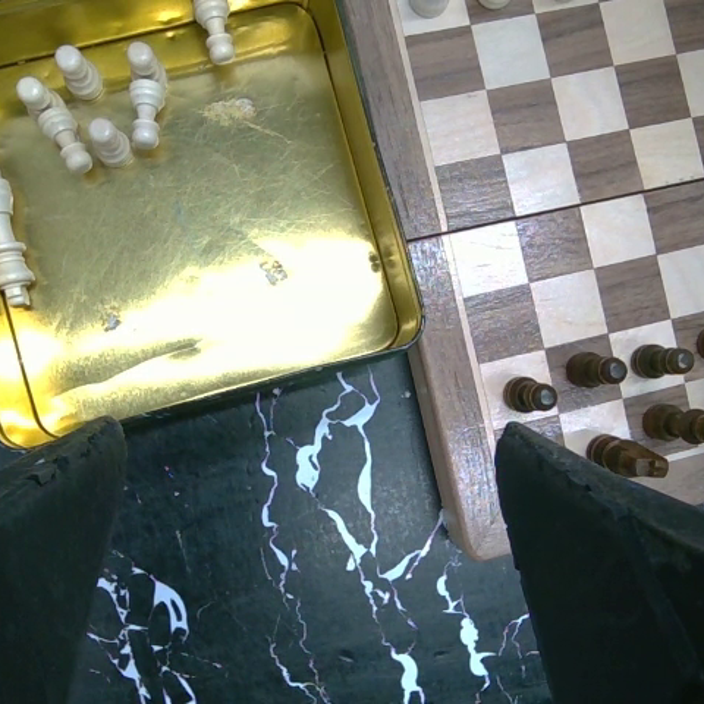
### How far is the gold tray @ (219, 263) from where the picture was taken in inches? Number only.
11.4

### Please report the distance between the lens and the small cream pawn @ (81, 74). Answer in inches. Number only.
10.4

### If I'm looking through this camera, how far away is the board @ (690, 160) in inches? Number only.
11.2

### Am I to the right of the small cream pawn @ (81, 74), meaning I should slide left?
Yes

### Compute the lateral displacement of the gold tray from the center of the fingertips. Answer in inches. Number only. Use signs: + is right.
-1.7

